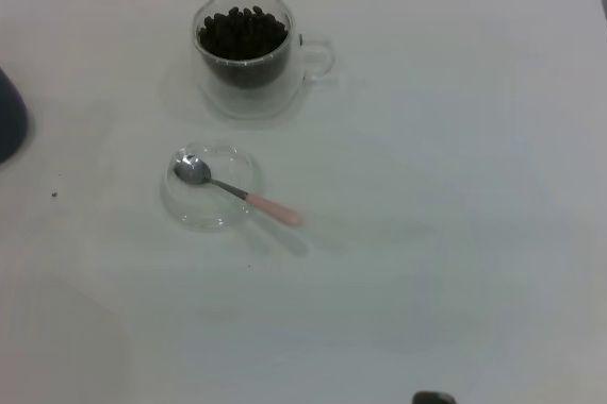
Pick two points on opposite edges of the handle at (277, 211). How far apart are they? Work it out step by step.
Physical span ≈ 5.2 cm
Opposite edges: (246, 197), (300, 222)
Apparent span = sqrt((300 - 246)^2 + (222 - 197)^2) = 60 px
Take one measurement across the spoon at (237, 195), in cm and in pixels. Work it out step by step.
Physical span ≈ 11.9 cm
Opposite edges: (175, 161), (292, 226)
Apparent span = sqrt((292 - 175)^2 + (226 - 161)^2) = 134 px
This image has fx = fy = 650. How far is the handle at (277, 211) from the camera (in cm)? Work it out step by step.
Distance = focal length * physical span / apparent span = 650 * 5.2 / 60 = 56.3 cm
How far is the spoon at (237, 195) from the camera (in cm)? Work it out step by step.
Distance = focal length * physical span / apparent span = 650 * 11.9 / 134 = 57.7 cm
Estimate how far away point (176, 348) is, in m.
0.49
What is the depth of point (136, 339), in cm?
49.0
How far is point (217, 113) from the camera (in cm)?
59.3
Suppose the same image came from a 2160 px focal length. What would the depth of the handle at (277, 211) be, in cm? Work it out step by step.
Distance = focal length * physical span / apparent span = 2160 * 5.2 / 60 = 187.2 cm
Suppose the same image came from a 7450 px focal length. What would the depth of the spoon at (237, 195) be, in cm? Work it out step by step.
Distance = focal length * physical span / apparent span = 7450 * 11.9 / 134 = 661.6 cm
